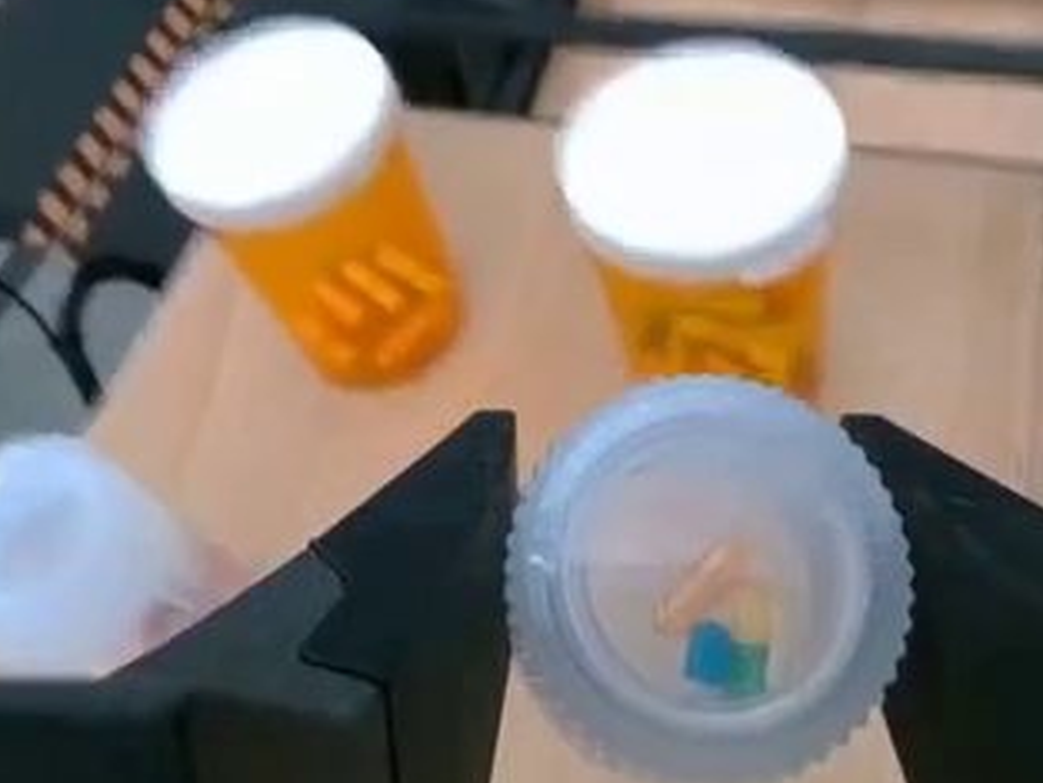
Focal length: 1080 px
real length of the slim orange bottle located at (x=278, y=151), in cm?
7.5
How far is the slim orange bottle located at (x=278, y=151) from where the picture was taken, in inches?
7.2
